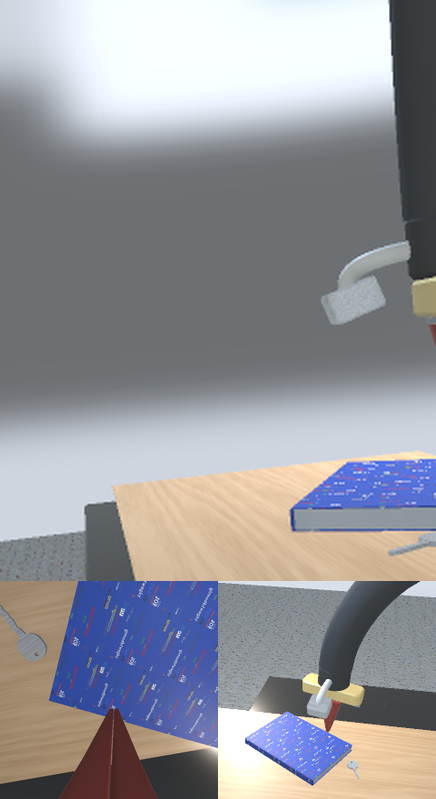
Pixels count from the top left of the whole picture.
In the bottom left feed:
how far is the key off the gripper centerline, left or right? Left by 8.1cm.
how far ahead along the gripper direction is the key About 3.5cm.
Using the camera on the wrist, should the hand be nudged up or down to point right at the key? Up.
